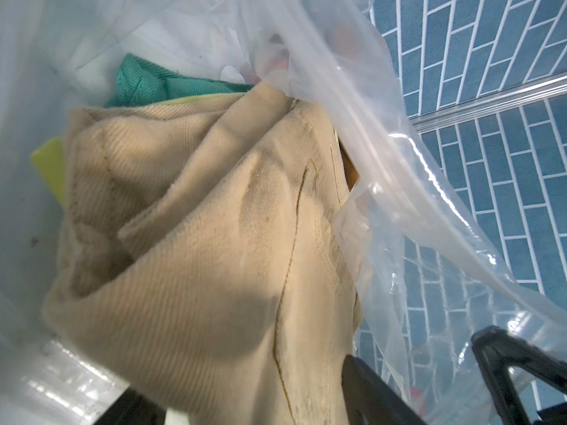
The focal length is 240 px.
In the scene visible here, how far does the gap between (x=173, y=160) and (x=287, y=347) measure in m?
0.106

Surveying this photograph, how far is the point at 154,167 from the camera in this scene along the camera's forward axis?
100 millimetres

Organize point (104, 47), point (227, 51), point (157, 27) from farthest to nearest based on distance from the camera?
point (227, 51), point (157, 27), point (104, 47)

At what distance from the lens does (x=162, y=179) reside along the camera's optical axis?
0.102m

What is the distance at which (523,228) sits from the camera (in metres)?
0.612

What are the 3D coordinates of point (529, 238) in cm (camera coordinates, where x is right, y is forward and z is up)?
(54.4, 60.2, -5.6)

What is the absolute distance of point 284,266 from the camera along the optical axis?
0.132 meters

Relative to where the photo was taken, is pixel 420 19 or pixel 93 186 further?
pixel 420 19

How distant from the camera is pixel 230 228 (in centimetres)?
10.0

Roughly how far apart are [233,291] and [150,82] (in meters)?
0.140

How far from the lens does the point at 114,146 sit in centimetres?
8.9

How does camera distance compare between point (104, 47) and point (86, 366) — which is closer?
point (86, 366)

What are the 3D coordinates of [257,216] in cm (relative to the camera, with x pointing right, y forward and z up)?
(-1.4, 11.9, -0.2)

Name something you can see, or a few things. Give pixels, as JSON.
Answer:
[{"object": "bag", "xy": [382, 128]}]

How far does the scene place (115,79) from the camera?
0.438ft

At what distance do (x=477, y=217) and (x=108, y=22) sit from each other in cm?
78.4

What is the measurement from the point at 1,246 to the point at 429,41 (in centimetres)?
69.3

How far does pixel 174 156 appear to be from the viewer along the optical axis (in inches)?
4.35
